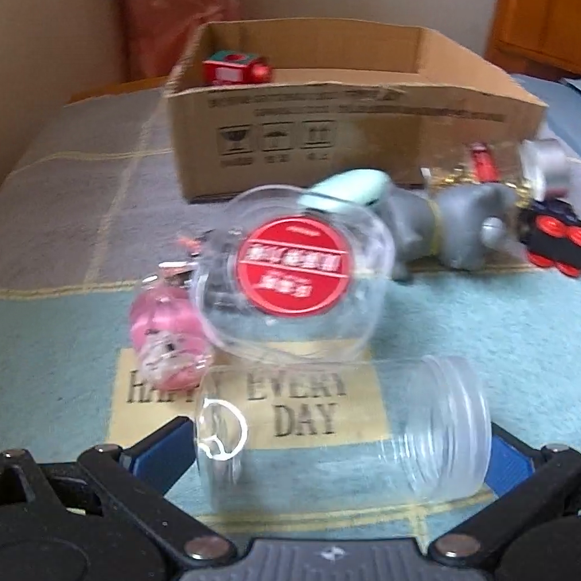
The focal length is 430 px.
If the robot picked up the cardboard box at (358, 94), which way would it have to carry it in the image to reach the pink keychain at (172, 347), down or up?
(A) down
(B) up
A

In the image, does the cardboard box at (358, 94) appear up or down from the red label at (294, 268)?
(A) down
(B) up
B

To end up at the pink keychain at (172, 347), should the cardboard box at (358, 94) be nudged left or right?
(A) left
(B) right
A

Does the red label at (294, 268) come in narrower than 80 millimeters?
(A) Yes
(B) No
A

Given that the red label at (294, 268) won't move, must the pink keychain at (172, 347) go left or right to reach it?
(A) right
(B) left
A

